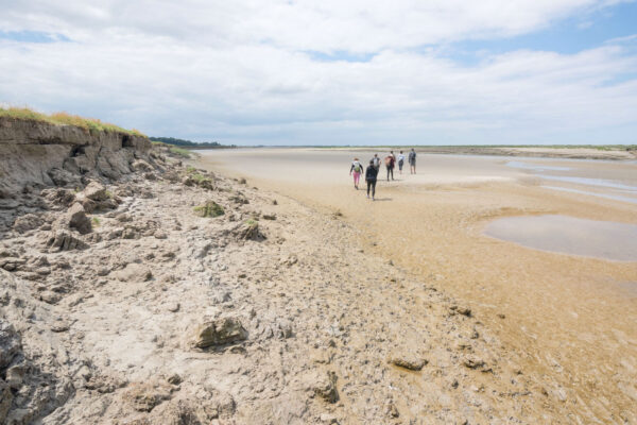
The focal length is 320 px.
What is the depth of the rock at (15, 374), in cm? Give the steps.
Edge pixels: (16, 363), (16, 389)
Physical size ≈ 23.5 cm
Size in pixels = 389 − 363 = 26 px
Depth = focal length × physical size ÷ size in pixels = 320 × 23.5 ÷ 26 = 289.2 cm
